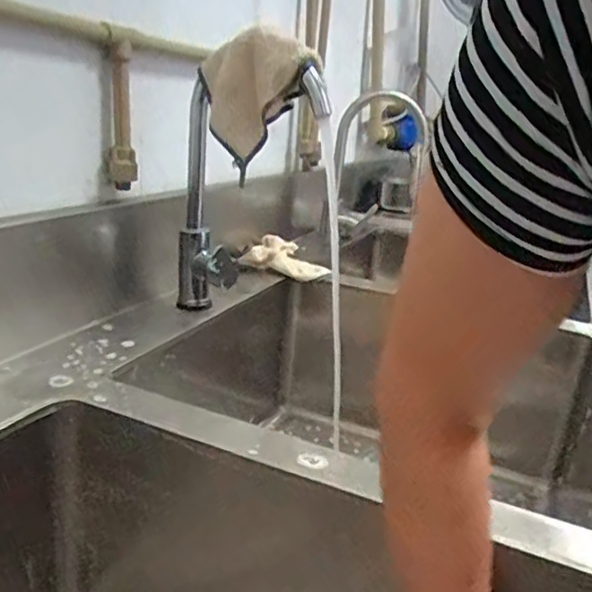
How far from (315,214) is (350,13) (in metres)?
0.63

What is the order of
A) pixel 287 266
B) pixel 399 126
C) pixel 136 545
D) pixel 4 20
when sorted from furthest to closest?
pixel 399 126, pixel 287 266, pixel 136 545, pixel 4 20

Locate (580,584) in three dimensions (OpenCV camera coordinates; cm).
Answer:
(19.8, 20.1, 41.1)

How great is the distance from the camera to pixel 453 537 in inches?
15.68

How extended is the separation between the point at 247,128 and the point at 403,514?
0.50m

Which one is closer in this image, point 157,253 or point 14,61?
point 14,61

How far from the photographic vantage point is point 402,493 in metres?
0.41

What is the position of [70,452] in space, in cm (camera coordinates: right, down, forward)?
(-22.2, 15.4, 58.2)

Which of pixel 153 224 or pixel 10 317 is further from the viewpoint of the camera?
pixel 153 224

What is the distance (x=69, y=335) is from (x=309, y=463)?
36.3 cm

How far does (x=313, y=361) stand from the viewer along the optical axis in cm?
122.8

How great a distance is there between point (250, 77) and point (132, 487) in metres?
0.50

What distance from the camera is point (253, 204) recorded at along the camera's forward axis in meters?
1.23

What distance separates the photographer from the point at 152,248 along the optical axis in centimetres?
90.8

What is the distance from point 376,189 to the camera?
1.88 meters

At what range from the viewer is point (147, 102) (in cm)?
81.1

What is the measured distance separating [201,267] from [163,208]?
122 millimetres

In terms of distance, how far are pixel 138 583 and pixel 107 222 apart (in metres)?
0.44

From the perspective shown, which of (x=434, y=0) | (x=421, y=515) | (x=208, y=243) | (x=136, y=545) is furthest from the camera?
(x=434, y=0)

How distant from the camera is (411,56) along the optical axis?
2113 millimetres

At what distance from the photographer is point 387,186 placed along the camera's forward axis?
6.244 feet

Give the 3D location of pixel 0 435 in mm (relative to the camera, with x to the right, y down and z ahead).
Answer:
(-261, 123, 521)
